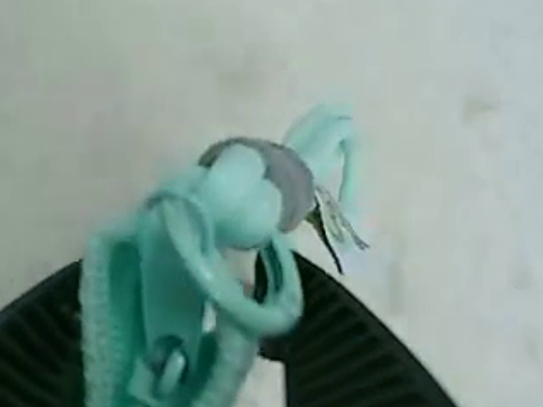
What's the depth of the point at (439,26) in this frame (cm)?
About 33.3 cm
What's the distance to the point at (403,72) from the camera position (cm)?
About 33.1 cm
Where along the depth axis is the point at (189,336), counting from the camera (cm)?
About 11.5 cm
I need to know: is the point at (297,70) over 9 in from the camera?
Yes
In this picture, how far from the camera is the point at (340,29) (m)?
About 0.334 m
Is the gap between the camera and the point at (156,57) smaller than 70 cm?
Yes
